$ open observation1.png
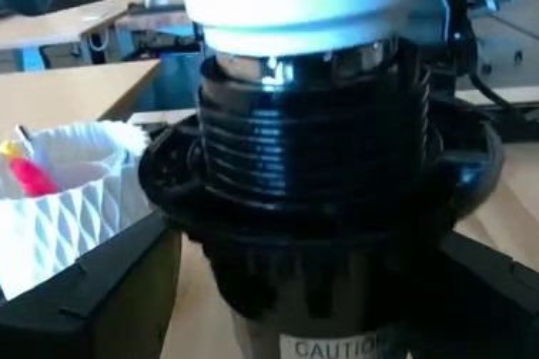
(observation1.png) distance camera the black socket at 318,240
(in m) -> 0.068 metres.
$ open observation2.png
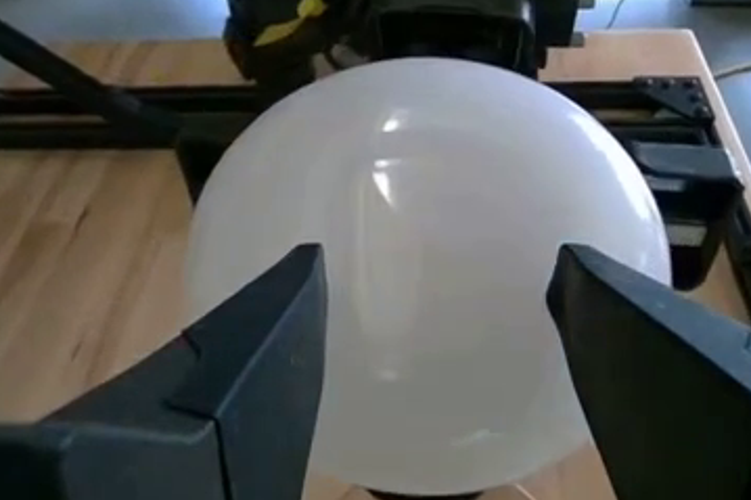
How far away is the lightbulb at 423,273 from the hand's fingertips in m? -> 0.026 metres.
